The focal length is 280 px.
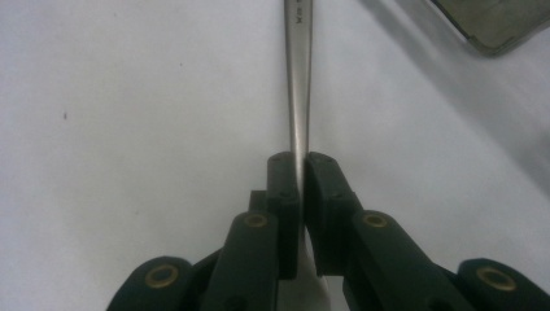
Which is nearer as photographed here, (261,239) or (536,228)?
(261,239)

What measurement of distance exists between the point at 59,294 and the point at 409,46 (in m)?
0.195

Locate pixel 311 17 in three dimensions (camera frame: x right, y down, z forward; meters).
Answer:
(0.016, -0.060, 0.121)

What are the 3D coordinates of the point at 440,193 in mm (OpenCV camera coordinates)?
(70, 16, 118)

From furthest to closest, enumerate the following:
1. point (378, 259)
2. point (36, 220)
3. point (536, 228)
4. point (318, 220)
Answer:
point (36, 220), point (536, 228), point (318, 220), point (378, 259)

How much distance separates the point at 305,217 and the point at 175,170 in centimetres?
6.8

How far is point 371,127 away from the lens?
0.402ft

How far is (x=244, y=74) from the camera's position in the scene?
130mm

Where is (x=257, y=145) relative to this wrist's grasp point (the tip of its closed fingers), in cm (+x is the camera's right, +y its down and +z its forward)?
(-1.6, -1.1, 1.4)

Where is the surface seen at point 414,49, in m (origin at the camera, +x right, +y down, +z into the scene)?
(0.062, -0.047, 0.124)

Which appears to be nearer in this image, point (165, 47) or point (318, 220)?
point (318, 220)

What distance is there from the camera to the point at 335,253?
0.075 m

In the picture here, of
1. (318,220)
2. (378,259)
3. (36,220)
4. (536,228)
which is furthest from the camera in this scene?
(36,220)

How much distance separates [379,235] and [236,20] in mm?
115

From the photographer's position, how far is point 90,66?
138mm

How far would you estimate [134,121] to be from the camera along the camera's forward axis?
0.133m

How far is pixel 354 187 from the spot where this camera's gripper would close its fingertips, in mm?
28

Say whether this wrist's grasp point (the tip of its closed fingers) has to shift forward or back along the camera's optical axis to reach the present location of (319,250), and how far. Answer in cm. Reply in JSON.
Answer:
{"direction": "back", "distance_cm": 3.6}

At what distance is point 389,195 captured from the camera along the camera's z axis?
12.0 cm

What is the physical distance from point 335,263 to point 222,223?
0.207 ft

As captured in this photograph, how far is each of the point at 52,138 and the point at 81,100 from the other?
2.3 centimetres

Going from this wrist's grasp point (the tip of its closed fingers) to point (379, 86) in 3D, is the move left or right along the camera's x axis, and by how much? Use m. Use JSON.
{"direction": "right", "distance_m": 0.037}

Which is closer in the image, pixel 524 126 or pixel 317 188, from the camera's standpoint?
pixel 317 188

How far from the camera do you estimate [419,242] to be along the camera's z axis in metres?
0.117

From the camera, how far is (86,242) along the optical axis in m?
0.130

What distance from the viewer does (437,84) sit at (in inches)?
4.79

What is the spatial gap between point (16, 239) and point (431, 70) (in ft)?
0.678
